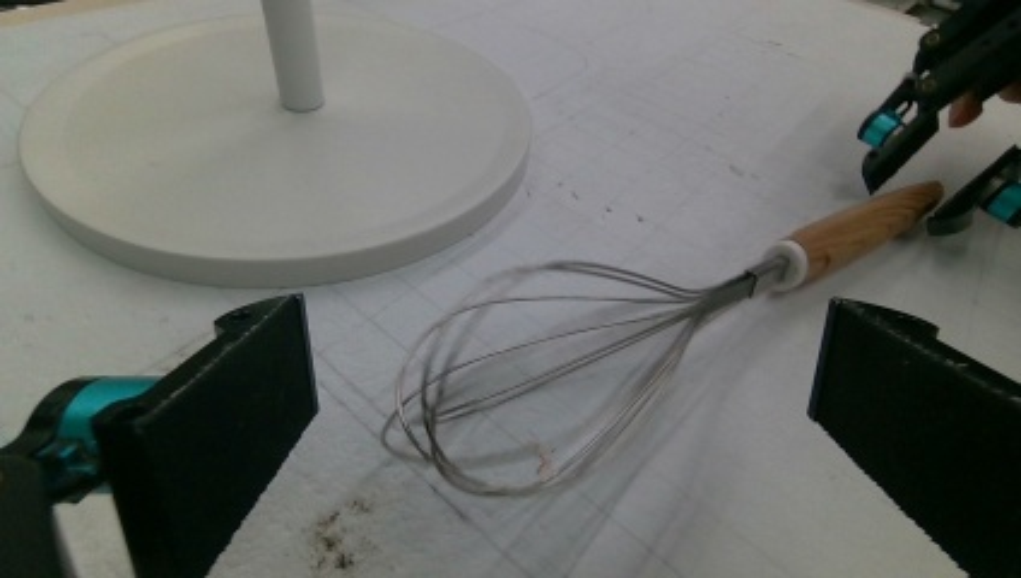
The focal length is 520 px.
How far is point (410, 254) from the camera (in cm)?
18.9
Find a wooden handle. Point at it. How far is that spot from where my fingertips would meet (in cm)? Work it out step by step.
Where the fingertips would meet: at (555, 323), depth: about 11.4 cm
Wooden handle: at (853, 232), depth: about 21.2 cm
Ahead = object depth - fingertip depth = 21.2 - 11.4 = 9.8 cm
Right of the fingertips: about 13.1 cm
Down from the fingertips: about -3.1 cm
Straight-line distance = sqrt(ahead^2 + right^2 + down^2) = sqrt(9.8^2 + 13.1^2 + (-3.1)^2) = 16.7 cm
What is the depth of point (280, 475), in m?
0.133
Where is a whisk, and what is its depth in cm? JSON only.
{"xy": [562, 316], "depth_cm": 18.2}
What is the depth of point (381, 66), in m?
0.272
